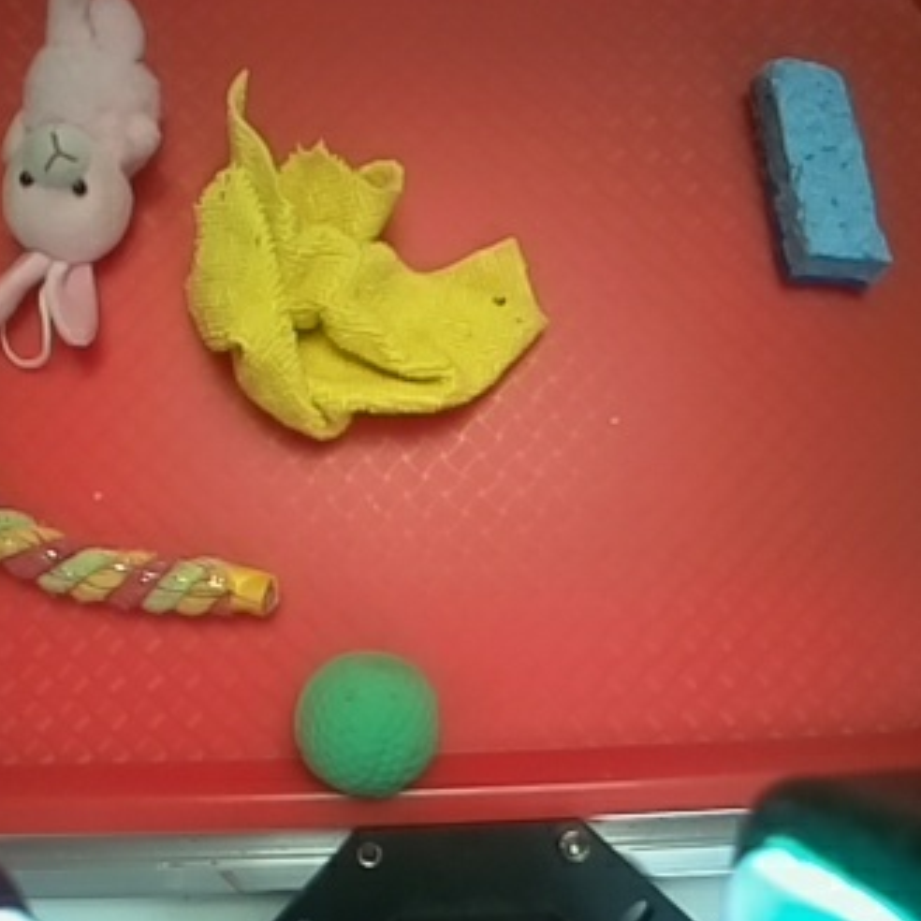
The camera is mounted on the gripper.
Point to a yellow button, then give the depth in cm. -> Not in this picture
How big is the blue sponge at column 821, row 175 along its longest side? Report lengths in cm. -> 7.3
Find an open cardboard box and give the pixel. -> Not visible
Where in the image can you see the yellow cloth? -> column 349, row 299
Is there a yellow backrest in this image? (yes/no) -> No
